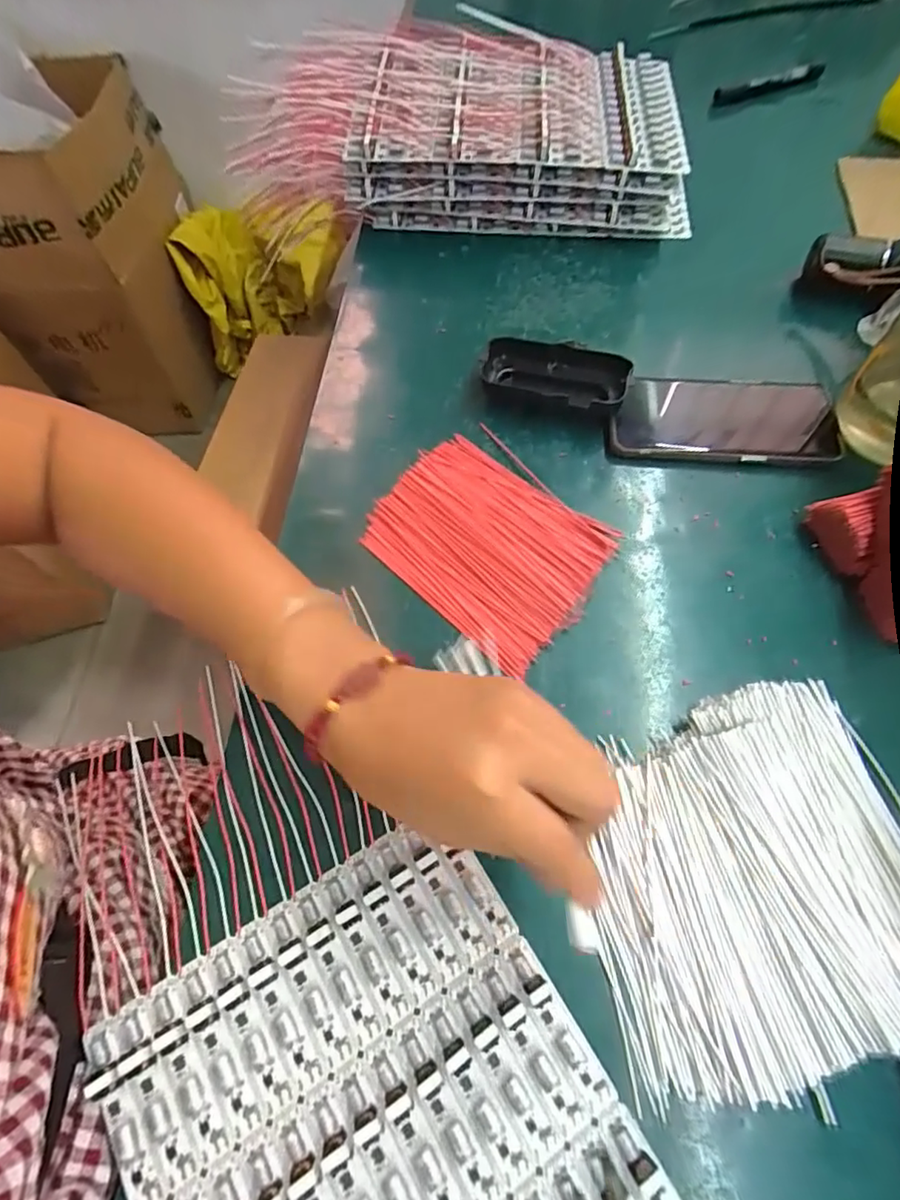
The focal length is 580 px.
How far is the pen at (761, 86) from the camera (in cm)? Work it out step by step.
Edges: (712, 101), (824, 71)
Physical size across the view ≈ 12.5 cm
Apparent size = √((824 - 712)² + (101 - 71)²) = 116 px
Depth = focal length · physical size / apparent size = 580 · 12.5 / 116 = 62.5 cm
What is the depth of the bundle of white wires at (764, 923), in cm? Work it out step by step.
Edges: (753, 682), (753, 1111)
Physical size across the view ≈ 21.2 cm
Apparent size = 1111 - 682 = 429 px
Depth = focal length · physical size / apparent size = 580 · 21.2 / 429 = 28.7 cm
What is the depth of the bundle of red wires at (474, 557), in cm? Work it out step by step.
Edges: (407, 468), (576, 618)
Physical size across the view ≈ 14.9 cm
Apparent size = √((576 - 407)² + (618 - 468)²) = 226 px
Depth = focal length · physical size / apparent size = 580 · 14.9 / 226 = 38.2 cm
